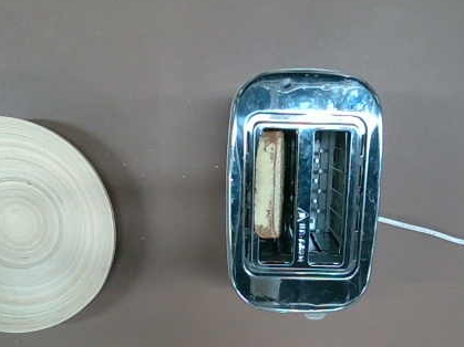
Query: Which side should I shove the toaster from, right or left, so it slides out of the frame across the more distant side edge?
Result: right
Query: Placing a thin print of this photo face up on a lightbox and looking down, which side would the toaster appear on: left or right?
Result: right
